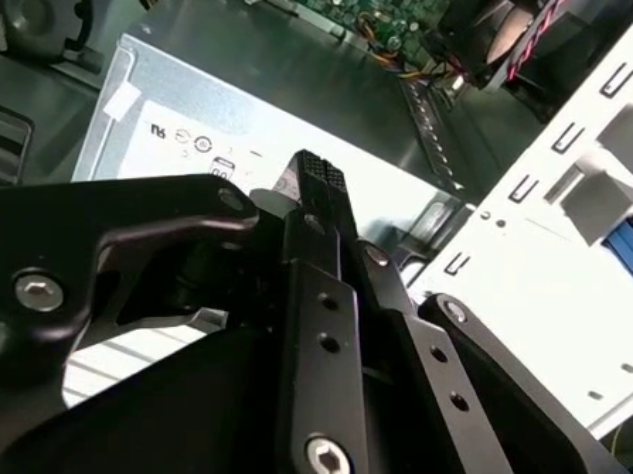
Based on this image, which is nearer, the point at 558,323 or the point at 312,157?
the point at 312,157

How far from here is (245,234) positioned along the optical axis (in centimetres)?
11.0

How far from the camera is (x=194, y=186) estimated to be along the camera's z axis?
0.362 feet

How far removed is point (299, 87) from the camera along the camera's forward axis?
0.228 metres

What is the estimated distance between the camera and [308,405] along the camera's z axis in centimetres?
7.0

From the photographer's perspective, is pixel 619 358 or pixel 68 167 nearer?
pixel 68 167

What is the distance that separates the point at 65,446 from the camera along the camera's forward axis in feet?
0.195

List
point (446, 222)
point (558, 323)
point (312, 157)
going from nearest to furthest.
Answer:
1. point (312, 157)
2. point (446, 222)
3. point (558, 323)

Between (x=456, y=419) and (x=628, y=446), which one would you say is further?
(x=628, y=446)

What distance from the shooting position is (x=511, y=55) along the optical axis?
187 millimetres

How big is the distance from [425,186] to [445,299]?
100mm

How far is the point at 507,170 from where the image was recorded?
0.646ft

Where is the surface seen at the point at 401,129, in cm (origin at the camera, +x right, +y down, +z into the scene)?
(3.7, -4.8, 25.1)

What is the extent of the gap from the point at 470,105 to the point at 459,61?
56 mm

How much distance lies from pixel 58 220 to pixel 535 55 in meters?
0.169

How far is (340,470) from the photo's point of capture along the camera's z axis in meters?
0.065

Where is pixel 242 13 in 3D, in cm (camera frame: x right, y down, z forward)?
(-3.6, -10.9, 26.9)

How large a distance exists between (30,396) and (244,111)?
0.482ft

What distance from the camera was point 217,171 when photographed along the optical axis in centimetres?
21.3

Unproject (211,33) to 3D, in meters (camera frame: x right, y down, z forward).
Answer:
(-0.043, -0.084, 0.225)

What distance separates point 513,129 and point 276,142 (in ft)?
0.325

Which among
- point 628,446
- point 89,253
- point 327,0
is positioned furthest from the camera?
point 628,446

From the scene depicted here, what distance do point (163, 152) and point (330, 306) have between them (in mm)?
134
